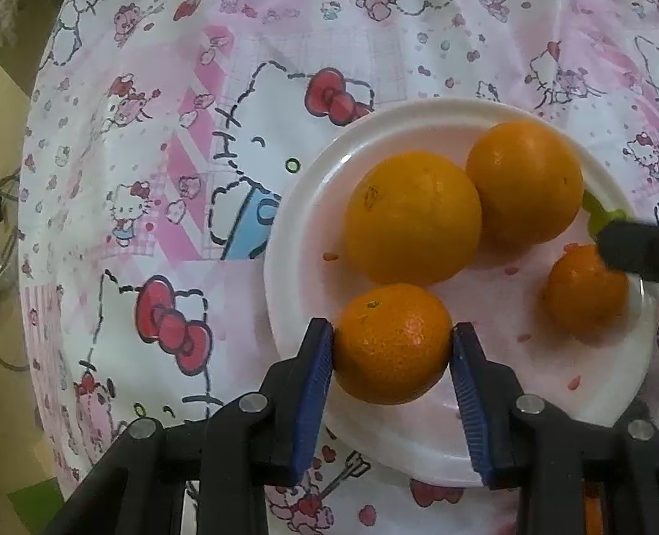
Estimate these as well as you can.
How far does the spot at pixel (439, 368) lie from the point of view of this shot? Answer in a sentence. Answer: The spot at pixel (439, 368) appears at a camera distance of 11.3 centimeters.
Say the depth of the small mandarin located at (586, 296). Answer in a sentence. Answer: The camera depth at the small mandarin located at (586, 296) is 14.4 centimeters.
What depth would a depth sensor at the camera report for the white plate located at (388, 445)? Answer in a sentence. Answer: From where the picture was taken, the white plate located at (388, 445) is about 14.1 centimeters away.
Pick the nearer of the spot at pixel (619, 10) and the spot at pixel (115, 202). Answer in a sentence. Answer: Measured from the camera, the closer of the spot at pixel (619, 10) and the spot at pixel (115, 202) is the spot at pixel (115, 202).
